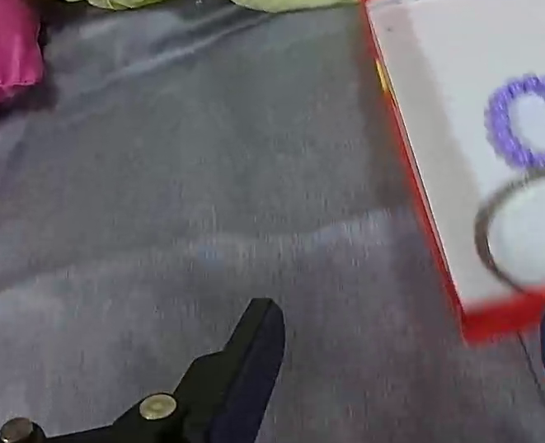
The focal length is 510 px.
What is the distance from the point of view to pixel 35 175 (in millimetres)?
377

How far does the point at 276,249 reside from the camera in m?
0.24

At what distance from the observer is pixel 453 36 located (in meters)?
0.28

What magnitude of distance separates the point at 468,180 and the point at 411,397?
0.10 m

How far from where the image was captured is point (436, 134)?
9.43 inches

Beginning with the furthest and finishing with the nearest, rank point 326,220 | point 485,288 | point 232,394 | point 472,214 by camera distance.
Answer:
point 326,220, point 472,214, point 485,288, point 232,394

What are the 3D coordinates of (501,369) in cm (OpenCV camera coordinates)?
(7.9, 5.5, 16.4)

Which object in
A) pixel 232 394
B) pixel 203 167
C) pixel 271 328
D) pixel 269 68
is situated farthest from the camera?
pixel 269 68

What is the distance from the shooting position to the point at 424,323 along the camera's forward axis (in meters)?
0.19

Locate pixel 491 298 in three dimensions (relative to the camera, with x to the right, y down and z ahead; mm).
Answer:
(82, 31, 178)

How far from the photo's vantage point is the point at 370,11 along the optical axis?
331mm

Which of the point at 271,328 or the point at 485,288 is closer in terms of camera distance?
the point at 271,328

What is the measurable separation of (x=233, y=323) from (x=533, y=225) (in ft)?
0.45

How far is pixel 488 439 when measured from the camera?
0.493 feet

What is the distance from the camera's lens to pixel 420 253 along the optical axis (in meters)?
0.21

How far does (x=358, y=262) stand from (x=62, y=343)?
0.533 ft

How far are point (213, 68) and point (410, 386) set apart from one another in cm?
27.9

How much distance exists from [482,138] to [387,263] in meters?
0.08

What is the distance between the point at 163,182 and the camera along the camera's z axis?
30.1 centimetres

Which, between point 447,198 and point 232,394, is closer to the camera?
point 232,394

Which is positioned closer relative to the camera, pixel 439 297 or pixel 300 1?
pixel 439 297

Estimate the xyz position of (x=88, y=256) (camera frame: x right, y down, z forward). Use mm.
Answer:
(-109, 22, 284)
